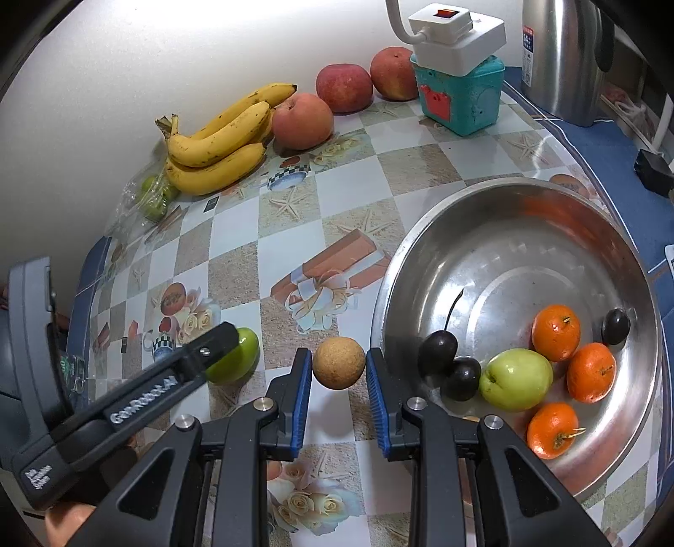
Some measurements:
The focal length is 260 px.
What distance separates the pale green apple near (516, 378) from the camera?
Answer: 10.6 centimeters
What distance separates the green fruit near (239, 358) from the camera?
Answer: 17.8 centimeters
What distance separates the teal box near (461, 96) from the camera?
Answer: 16.9 centimeters
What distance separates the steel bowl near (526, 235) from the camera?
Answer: 15.9 centimeters
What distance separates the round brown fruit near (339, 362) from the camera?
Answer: 11.5 centimeters
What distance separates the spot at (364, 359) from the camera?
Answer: 12.4 centimeters
